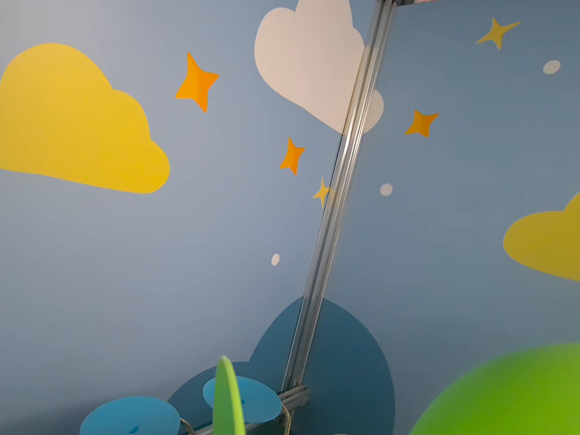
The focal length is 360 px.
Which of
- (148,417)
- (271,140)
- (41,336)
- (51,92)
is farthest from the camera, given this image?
(271,140)

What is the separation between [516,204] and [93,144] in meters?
0.680

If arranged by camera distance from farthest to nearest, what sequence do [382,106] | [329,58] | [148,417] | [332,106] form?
[382,106], [332,106], [329,58], [148,417]

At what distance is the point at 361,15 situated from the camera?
74.6 cm

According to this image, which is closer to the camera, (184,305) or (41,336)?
(41,336)

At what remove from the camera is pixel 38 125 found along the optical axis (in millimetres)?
350

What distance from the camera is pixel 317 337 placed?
0.862 meters

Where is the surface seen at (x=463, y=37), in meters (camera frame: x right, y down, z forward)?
(0.312, -0.303, 0.758)

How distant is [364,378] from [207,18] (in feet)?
2.325

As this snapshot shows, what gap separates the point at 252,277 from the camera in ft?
2.215

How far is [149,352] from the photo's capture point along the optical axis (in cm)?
52.0

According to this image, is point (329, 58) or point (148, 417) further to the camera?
point (329, 58)

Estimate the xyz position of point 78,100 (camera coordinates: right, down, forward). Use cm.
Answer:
(-22.8, -11.6, 37.6)

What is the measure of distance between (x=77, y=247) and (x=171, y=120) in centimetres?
19.1

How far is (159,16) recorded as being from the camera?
1.409 feet

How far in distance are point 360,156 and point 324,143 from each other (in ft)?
0.396

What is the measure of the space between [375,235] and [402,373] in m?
0.277

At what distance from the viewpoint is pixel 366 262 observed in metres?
0.815

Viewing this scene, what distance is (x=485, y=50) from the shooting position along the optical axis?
29.05 inches

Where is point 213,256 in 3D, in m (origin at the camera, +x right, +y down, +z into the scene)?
(-0.130, 0.063, 0.582)

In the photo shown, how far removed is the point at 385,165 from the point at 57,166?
24.78 inches

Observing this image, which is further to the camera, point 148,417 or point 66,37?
point 66,37

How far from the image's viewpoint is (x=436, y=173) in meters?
0.759
